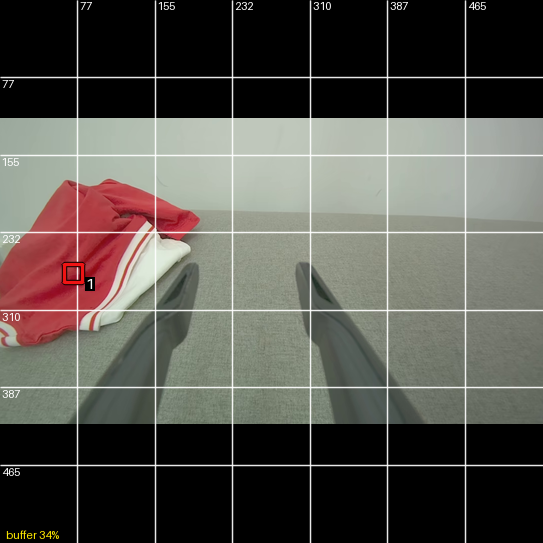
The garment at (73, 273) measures 23cm across.
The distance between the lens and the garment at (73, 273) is 26cm.
